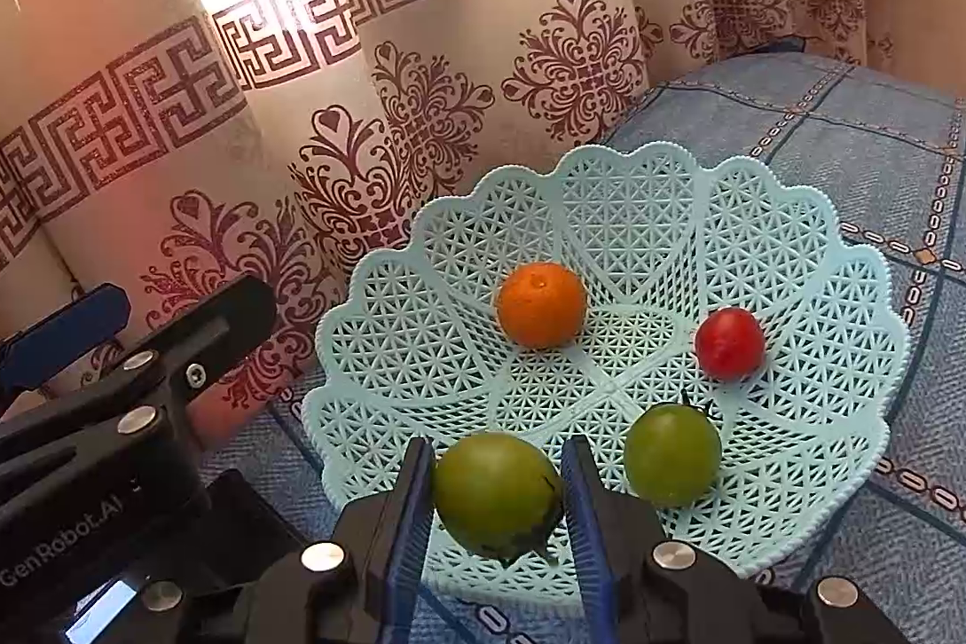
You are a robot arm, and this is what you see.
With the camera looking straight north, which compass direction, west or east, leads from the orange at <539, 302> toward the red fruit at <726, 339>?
east
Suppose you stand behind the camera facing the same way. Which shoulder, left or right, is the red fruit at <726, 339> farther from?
left
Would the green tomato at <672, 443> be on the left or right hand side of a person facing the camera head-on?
left
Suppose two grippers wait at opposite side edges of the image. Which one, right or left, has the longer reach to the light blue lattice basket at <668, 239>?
left
